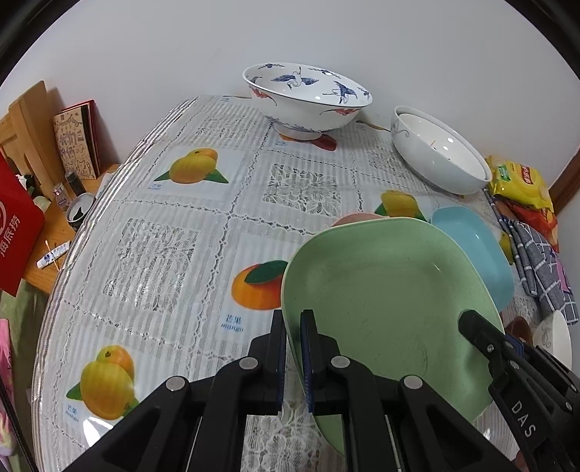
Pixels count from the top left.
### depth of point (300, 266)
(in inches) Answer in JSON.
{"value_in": 5.4}

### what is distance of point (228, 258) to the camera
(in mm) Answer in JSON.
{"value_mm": 192}

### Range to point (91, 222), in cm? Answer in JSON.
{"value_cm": 18.8}

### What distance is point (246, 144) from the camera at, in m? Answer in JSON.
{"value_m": 0.288}

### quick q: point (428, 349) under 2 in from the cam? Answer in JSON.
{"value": false}

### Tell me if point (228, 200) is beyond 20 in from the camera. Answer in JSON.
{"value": false}

